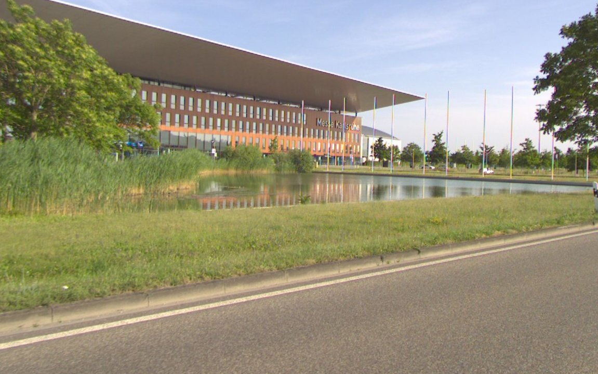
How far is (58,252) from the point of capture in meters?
9.59

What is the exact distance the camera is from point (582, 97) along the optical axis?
3494 centimetres

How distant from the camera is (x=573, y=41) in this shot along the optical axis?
3488 centimetres

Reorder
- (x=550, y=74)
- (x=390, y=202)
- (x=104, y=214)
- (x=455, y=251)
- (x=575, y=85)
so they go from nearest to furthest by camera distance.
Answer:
(x=455, y=251), (x=104, y=214), (x=390, y=202), (x=575, y=85), (x=550, y=74)

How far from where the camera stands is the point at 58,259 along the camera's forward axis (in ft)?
29.8

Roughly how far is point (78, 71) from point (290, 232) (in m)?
25.8

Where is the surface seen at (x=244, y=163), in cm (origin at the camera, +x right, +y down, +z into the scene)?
(-806, -336, 7576)

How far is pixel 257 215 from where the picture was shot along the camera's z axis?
16303 millimetres

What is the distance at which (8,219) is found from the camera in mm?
13206

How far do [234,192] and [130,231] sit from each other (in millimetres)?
16906

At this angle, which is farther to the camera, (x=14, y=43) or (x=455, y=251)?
(x=14, y=43)

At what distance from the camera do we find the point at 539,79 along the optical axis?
36.6 metres

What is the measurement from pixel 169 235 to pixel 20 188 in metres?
5.83

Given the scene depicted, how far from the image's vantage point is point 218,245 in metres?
11.0

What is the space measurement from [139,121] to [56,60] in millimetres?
30245

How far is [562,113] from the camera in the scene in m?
33.9

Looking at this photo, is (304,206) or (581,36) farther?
(581,36)

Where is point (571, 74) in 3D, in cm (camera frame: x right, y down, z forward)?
(1663, -665, 3174)

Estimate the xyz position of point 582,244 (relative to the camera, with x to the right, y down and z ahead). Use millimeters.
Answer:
(5636, 1084, 10508)

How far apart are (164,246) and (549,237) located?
8.21 m

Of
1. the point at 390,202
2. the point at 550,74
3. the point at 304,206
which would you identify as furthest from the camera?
the point at 550,74

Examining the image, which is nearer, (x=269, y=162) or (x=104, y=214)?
(x=104, y=214)

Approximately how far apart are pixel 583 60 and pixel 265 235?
105 ft
